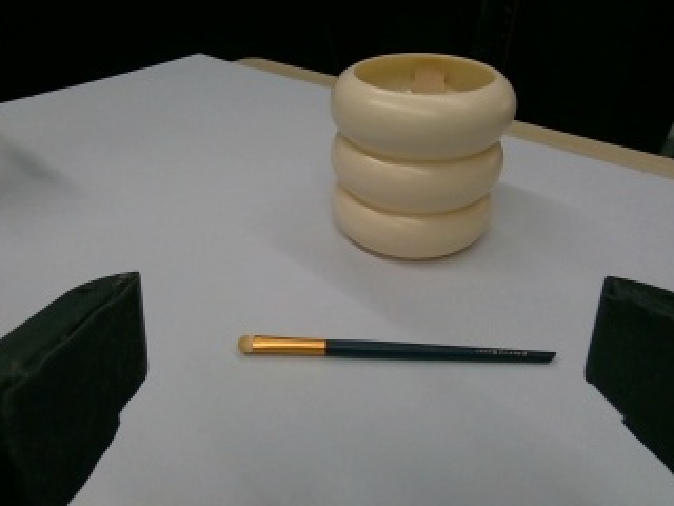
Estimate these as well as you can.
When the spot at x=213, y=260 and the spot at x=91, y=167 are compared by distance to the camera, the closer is the spot at x=213, y=260.
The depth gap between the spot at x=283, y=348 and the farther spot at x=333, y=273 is 5.0 cm.
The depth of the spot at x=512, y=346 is 22.5 cm.
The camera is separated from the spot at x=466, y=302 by 24.9 cm.
